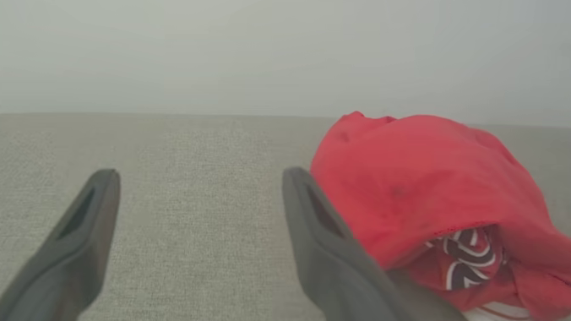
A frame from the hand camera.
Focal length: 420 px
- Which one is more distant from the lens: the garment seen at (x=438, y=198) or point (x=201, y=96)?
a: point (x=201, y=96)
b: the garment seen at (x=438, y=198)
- a
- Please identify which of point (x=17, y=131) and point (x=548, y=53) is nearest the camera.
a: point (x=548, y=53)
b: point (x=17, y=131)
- b
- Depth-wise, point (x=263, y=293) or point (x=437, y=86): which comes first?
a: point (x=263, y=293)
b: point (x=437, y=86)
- a
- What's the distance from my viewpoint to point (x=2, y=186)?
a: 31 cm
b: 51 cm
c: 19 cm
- a
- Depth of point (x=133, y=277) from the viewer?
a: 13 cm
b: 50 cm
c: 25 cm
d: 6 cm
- c
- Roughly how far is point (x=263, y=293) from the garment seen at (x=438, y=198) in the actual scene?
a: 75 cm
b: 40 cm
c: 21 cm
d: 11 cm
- d
